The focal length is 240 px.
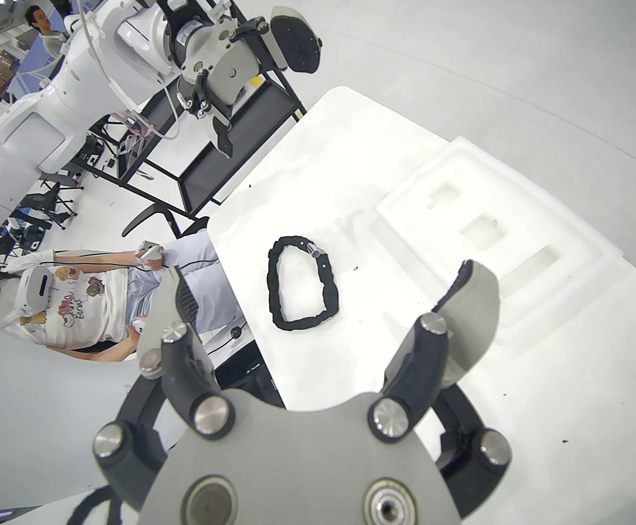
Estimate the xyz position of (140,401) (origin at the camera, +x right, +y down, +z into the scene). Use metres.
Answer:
(-0.056, 0.049, 0.074)

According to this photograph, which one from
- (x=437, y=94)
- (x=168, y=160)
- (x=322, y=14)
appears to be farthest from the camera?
(x=168, y=160)

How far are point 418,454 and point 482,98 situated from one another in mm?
1512

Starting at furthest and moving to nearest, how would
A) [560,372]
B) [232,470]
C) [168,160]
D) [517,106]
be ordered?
1. [168,160]
2. [517,106]
3. [560,372]
4. [232,470]

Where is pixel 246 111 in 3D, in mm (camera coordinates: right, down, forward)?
(-365, -811, 1324)

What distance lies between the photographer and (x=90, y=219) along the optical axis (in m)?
3.11

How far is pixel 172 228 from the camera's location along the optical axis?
1091 mm

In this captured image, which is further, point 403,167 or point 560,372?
point 403,167

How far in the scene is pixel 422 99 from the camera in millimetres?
1224

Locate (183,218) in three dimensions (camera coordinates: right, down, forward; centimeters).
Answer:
(-105.6, -28.7, 195.8)

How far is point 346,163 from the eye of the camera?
1.916 ft

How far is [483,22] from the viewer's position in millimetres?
1160

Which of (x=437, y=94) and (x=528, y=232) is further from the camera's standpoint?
(x=437, y=94)

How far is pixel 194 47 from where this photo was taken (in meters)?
0.23

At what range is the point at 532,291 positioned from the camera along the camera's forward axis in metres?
0.32

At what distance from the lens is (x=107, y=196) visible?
3.06 m

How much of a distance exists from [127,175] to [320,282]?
965 millimetres

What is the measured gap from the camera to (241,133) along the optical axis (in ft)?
4.15

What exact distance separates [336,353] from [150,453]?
431 millimetres

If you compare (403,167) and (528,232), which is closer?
(528,232)

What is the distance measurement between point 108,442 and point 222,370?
0.96 meters

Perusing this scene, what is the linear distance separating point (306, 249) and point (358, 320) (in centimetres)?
19.4

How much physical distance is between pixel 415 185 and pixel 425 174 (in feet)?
0.09
